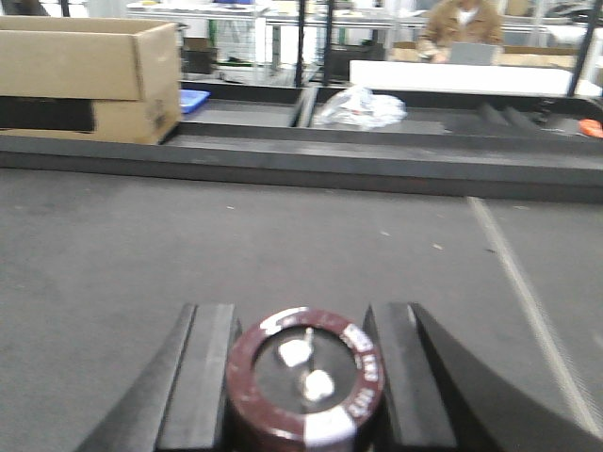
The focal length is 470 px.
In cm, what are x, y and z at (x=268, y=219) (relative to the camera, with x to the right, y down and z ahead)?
(-6.1, 1.6, 85.5)

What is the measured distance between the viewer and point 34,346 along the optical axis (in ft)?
1.898

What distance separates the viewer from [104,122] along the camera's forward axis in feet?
3.269

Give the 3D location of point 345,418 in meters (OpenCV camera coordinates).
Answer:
(0.008, 0.036, 0.082)

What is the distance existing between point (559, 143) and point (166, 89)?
95.1cm

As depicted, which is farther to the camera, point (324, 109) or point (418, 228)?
point (324, 109)

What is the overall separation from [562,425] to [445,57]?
9.994ft

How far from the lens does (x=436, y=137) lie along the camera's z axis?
3.805ft

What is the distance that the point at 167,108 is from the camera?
1118 millimetres

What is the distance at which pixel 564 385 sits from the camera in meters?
0.539

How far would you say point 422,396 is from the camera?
8.5 centimetres

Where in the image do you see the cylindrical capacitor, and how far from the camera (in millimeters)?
(306,381), 90 millimeters

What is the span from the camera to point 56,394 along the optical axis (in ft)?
1.697

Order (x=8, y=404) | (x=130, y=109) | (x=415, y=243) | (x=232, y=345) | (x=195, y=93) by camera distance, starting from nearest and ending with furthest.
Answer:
(x=232, y=345) < (x=8, y=404) < (x=415, y=243) < (x=130, y=109) < (x=195, y=93)

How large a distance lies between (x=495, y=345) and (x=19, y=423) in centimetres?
54.8

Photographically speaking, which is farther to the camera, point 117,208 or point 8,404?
point 117,208

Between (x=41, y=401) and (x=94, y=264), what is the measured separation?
0.257m

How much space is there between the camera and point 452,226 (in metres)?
0.844
